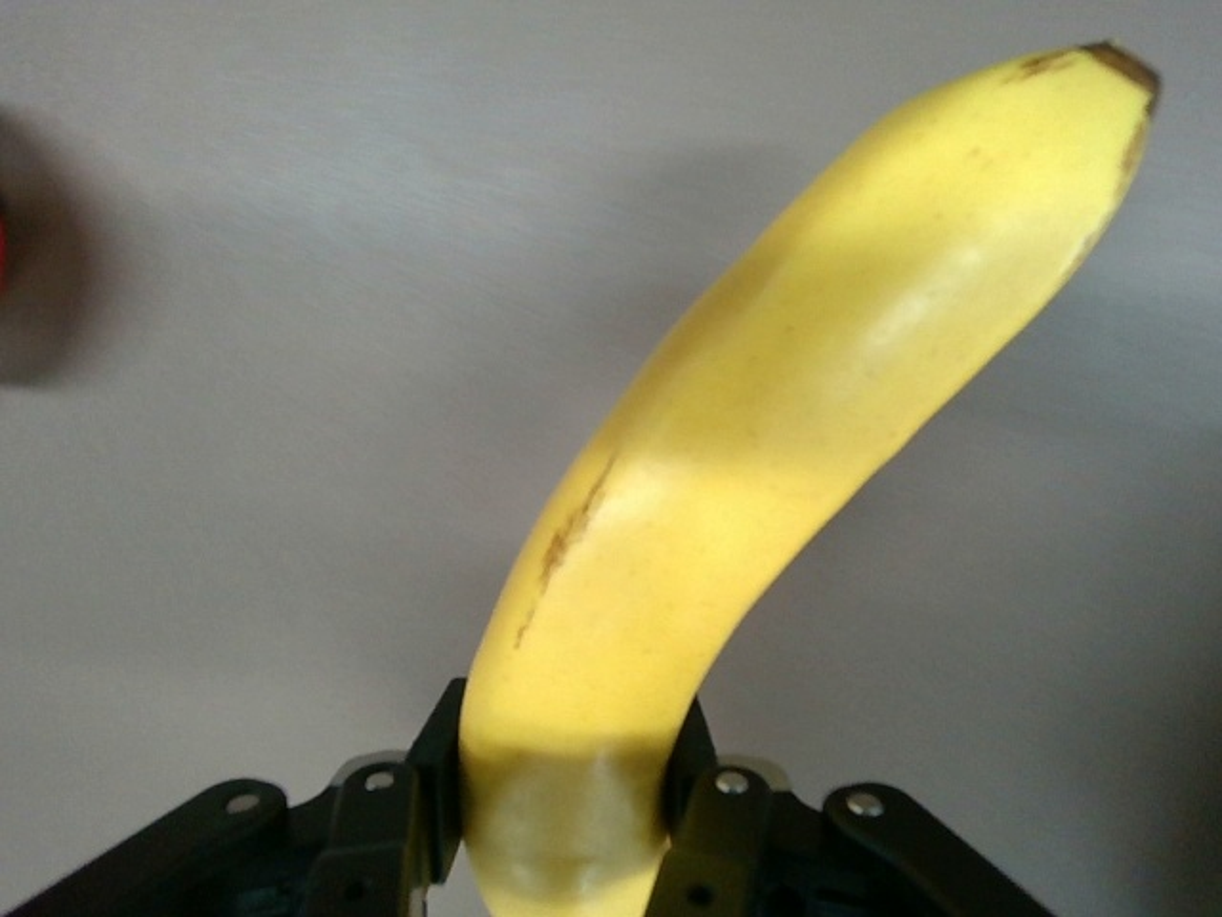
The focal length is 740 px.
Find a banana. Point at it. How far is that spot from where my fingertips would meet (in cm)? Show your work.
Where the fingertips would meet: at (570, 746), depth ≈ 16.4 cm
Banana: at (951, 220), depth ≈ 9.8 cm
Ahead = object depth − fingertip depth = 9.8 − 16.4 = -6.6 cm
Right of the fingertips ≈ 5.5 cm
Down from the fingertips ≈ -9.5 cm
Straight-line distance = √(ahead² + right² + down²) = √((-6.6)² + 5.5² + (-9.5)²) = 12.8 cm
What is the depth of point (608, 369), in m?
0.200
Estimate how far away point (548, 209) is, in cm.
19.3
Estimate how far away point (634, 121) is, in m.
0.185
